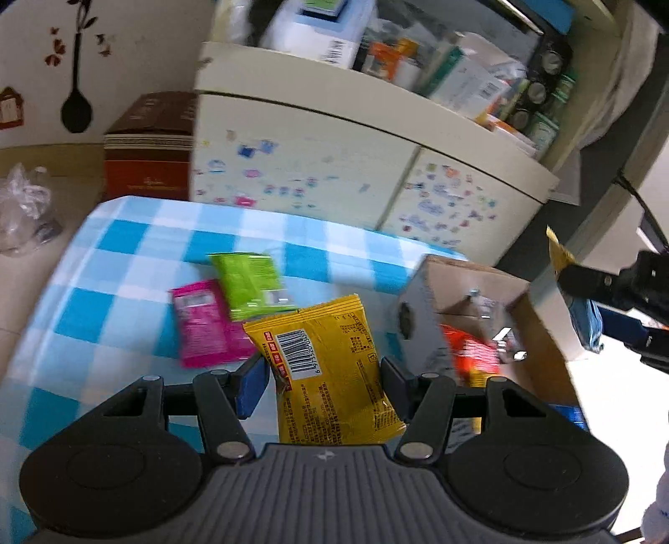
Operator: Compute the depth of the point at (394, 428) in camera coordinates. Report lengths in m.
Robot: About 0.128 metres
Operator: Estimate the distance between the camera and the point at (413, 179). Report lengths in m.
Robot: About 0.376 metres
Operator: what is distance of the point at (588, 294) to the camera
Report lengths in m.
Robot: About 0.116 metres
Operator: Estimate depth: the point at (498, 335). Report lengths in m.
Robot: About 0.289 metres
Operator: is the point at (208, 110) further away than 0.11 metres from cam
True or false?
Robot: True
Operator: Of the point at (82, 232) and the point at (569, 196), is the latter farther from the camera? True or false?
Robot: True
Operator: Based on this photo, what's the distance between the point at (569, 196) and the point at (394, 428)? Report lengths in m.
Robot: About 0.543 metres
